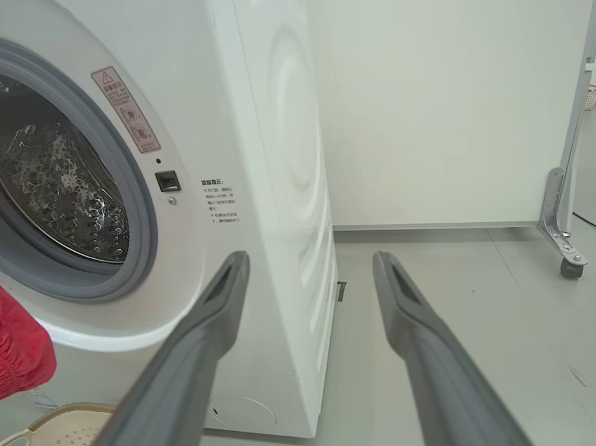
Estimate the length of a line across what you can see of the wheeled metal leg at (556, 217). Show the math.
Real span ≈ 24.3 cm
Edges: (547, 182), (571, 277)
Span in pixels = √((571 - 547)² + (277 - 182)²) = 98 px
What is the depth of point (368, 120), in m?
0.783
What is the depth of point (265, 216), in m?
0.303
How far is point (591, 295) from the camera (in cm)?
68.4
